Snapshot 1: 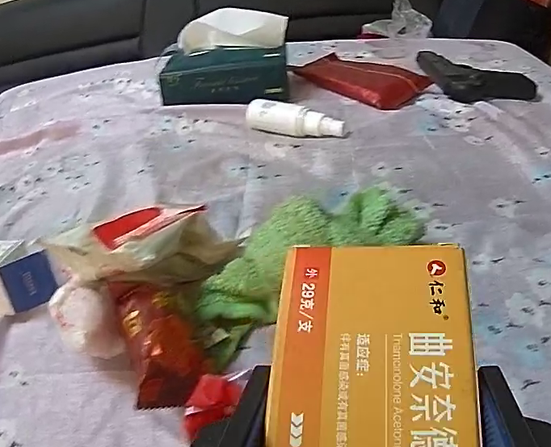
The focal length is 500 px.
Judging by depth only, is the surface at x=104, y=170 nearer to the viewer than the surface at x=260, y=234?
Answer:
No.
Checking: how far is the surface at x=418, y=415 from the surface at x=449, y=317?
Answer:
2.6 centimetres.
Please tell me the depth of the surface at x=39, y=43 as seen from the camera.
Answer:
152.9 centimetres.
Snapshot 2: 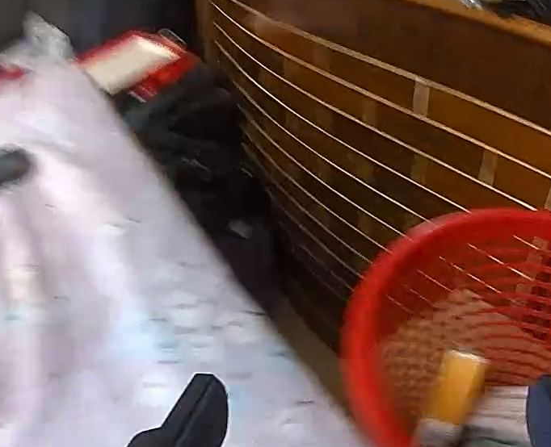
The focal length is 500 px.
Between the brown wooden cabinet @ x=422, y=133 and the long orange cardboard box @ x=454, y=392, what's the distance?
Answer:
42.3 centimetres.
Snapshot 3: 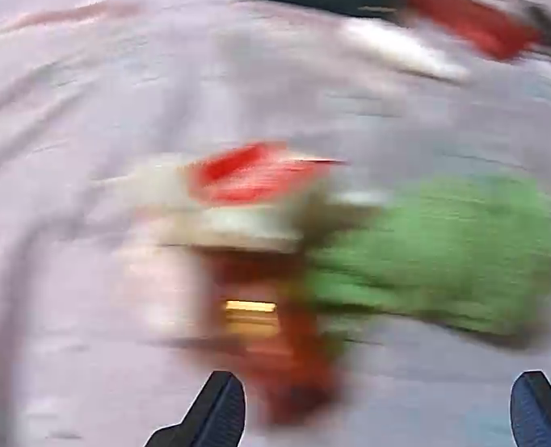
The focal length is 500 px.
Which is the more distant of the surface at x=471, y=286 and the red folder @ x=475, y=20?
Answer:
The red folder @ x=475, y=20.
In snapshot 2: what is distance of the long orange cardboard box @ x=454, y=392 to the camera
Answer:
28.9 centimetres.
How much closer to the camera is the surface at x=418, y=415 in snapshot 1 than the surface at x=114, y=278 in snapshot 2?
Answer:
22.6 centimetres.
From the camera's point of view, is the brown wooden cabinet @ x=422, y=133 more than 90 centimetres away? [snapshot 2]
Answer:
No.
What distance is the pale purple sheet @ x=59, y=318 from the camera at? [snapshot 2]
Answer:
29.9 centimetres.
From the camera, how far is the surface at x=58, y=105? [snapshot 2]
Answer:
55.4 centimetres.
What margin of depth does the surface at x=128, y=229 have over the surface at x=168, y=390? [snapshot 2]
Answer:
10.6 centimetres.
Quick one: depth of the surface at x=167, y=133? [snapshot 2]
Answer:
105.3 centimetres.
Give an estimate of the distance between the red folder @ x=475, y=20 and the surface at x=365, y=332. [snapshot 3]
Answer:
38.0 centimetres.
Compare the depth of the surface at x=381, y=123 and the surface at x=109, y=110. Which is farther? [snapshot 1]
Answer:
The surface at x=109, y=110.
